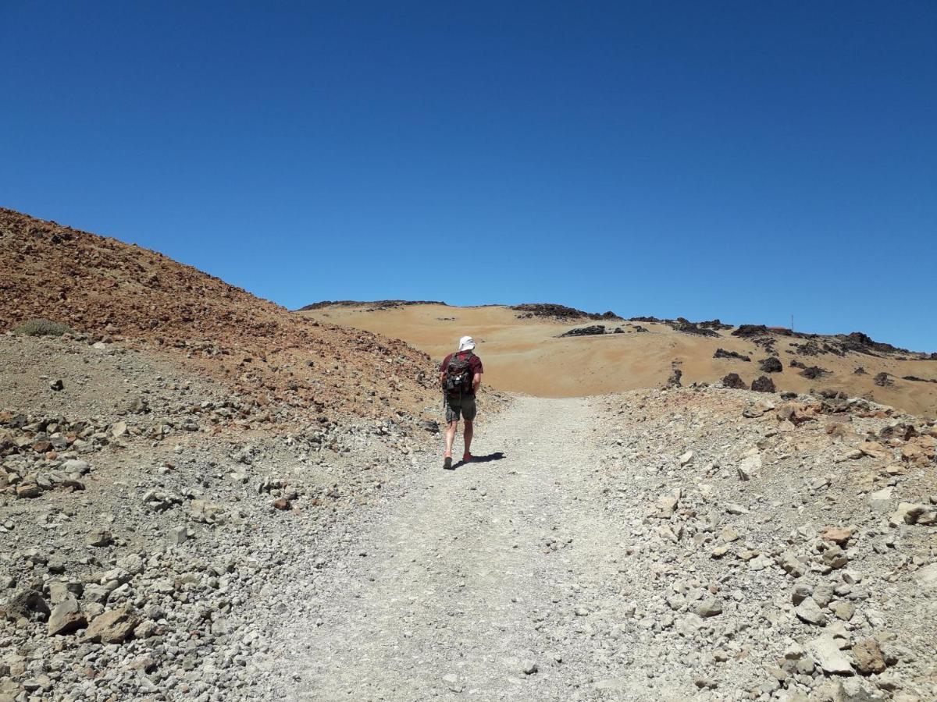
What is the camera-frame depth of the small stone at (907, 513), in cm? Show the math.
Edge pixels: (889, 522), (925, 508)
Real span across the view ~ 33.4 cm
Span in the image = sqrt((925 - 889)**2 + (522 - 508)**2) = 39 px
Focal length ~ 620 px
Distance = focal length * real span / span in the image = 620 * 33.4 / 39 = 531.0 cm
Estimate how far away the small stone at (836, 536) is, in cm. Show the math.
Edge pixels: (821, 535), (852, 536)
Real span across the view ~ 27.9 cm
Span in the image = sqrt((852 - 821)**2 + (536 - 535)**2) = 31 px
Distance = focal length * real span / span in the image = 620 * 27.9 / 31 = 558.0 cm
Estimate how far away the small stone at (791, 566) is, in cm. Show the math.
Edge pixels: (780, 556), (804, 574)
Real span across the view ~ 26.6 cm
Span in the image = sqrt((804 - 780)**2 + (574 - 556)**2) = 30 px
Distance = focal length * real span / span in the image = 620 * 26.6 / 30 = 549.7 cm
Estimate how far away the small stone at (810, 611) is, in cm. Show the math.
Edge pixels: (802, 600), (823, 625)
Real span across the view ~ 24.8 cm
Span in the image = sqrt((823 - 802)**2 + (625 - 600)**2) = 33 px
Distance = focal length * real span / span in the image = 620 * 24.8 / 33 = 465.9 cm
